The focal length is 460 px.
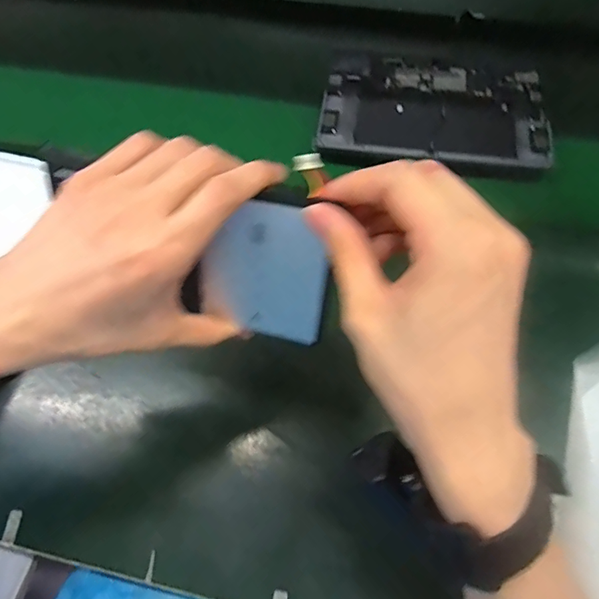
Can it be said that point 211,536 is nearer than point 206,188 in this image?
No

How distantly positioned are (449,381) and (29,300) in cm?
18.8

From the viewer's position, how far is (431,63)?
1.851ft

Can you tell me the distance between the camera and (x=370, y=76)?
0.560 m

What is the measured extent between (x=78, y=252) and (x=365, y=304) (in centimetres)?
13.2

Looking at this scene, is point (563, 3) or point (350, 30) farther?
point (563, 3)

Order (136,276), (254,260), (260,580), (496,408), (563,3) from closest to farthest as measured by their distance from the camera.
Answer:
(496,408) < (136,276) < (254,260) < (260,580) < (563,3)

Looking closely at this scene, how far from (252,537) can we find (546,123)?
0.518 meters

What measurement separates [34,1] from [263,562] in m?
0.848

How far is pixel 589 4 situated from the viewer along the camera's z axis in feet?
3.040

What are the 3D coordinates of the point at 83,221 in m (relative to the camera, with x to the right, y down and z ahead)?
(-0.099, -0.036, 0.211)

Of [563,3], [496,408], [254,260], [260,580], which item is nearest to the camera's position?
[496,408]

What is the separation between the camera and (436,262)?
0.178 meters

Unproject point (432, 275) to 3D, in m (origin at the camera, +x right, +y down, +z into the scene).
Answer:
(0.052, -0.009, 0.179)

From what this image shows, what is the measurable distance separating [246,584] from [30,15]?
835mm

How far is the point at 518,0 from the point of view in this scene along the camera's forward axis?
913 millimetres

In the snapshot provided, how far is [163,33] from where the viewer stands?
71.4cm

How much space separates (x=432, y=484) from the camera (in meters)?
0.197

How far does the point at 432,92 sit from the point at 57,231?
480 mm

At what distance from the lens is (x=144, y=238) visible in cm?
20.8

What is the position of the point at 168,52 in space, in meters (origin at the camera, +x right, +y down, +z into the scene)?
(-0.205, -0.386, 0.719)

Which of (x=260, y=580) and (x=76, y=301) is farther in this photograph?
(x=260, y=580)

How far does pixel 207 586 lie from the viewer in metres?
0.355
